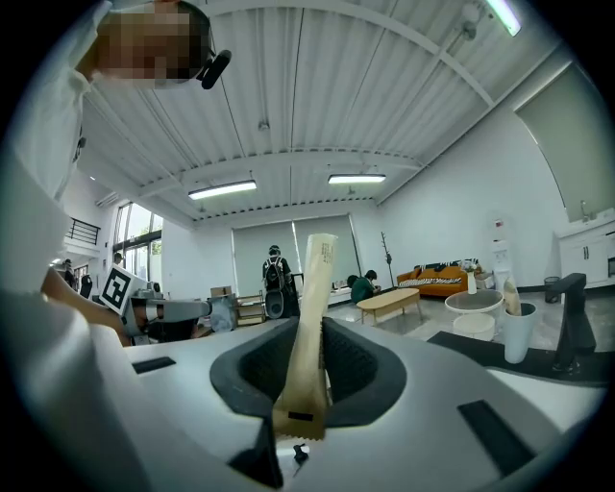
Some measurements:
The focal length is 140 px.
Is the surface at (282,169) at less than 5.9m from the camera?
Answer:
Yes.
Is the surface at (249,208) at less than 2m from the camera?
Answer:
No.
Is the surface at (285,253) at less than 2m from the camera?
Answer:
No.
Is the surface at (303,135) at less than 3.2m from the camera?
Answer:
Yes.
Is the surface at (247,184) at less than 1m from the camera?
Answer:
No.
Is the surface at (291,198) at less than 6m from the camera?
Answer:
Yes.
